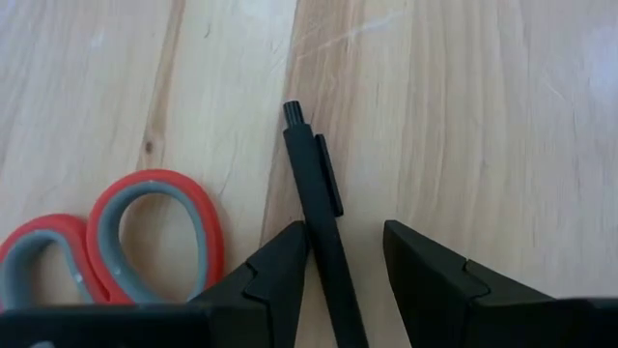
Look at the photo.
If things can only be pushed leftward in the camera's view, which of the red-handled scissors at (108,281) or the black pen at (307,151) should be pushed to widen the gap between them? the red-handled scissors
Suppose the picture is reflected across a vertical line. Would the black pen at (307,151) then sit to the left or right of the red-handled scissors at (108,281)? left
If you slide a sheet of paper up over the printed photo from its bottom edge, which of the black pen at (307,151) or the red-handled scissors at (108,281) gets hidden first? the red-handled scissors
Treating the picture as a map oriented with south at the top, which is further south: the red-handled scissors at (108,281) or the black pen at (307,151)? the black pen
